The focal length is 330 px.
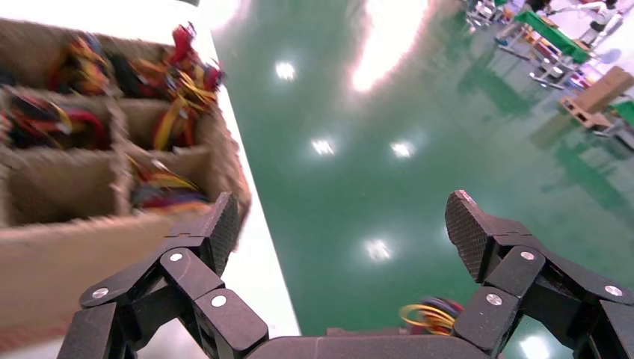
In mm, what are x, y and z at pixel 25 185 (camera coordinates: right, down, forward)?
(-264, 3, 291)

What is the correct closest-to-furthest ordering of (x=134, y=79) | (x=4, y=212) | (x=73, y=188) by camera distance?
1. (x=4, y=212)
2. (x=73, y=188)
3. (x=134, y=79)

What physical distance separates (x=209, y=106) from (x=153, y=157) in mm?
88

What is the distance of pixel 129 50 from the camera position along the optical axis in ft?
1.31

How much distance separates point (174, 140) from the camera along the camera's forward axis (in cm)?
39.8

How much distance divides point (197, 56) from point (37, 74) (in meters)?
0.18

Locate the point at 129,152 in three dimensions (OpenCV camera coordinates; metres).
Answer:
(-0.191, -0.031, 0.327)

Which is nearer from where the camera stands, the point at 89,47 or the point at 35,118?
the point at 35,118

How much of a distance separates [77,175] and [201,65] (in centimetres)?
16.4

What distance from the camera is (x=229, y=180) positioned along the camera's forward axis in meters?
0.34

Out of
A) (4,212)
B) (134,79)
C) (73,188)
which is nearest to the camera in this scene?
(4,212)

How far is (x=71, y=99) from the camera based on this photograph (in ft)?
1.08

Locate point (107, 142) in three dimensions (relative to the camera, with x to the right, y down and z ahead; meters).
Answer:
(-0.231, -0.044, 0.353)

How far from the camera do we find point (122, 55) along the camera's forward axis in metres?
0.39

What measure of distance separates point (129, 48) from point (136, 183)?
0.647 ft

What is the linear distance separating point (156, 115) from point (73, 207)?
13.0 centimetres

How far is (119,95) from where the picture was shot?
370 mm

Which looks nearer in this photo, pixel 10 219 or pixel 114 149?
pixel 10 219

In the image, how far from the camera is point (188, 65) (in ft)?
1.31

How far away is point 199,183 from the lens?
39.1 cm

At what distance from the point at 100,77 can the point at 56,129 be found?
0.258 feet

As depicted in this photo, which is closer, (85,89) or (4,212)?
(4,212)

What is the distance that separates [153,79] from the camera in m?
0.41
